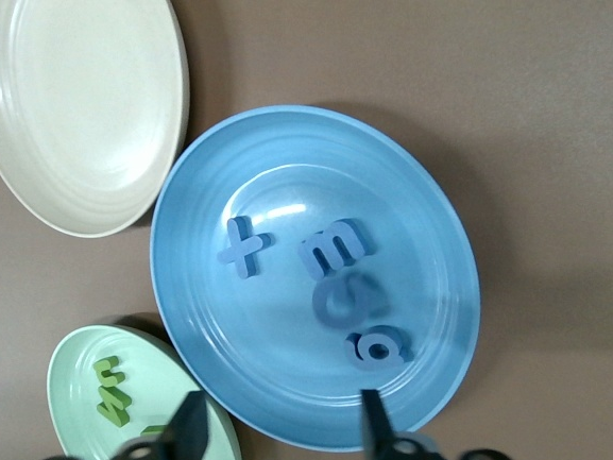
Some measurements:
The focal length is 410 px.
**Question:** Homework: given the wrist camera view, must the robot's hand move up or down to point directly at the blurred blue letter near <342, 302>?
**Answer:** From the wrist cam's viewpoint, getting the tool on the blurred blue letter near <342, 302> means going up.

**Question:** Which side would I find the blurred blue letter near <342, 302> on relative to my fingers, left or right?
**Answer:** With respect to the fingers, the blurred blue letter near <342, 302> is located on the right.

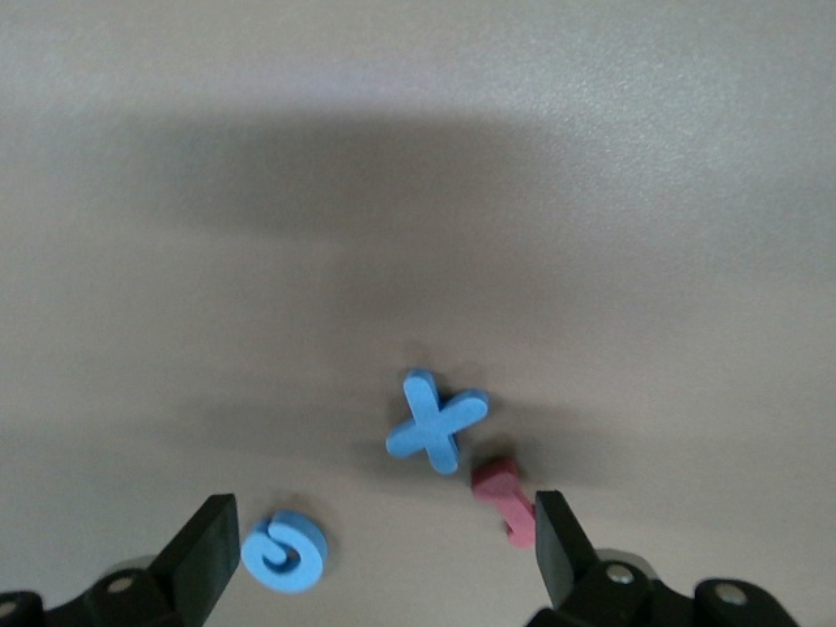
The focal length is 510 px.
**Question:** Which side would I find the dark red letter on relative to my fingers, left or right?
**Answer:** With respect to the fingers, the dark red letter is located on the right.

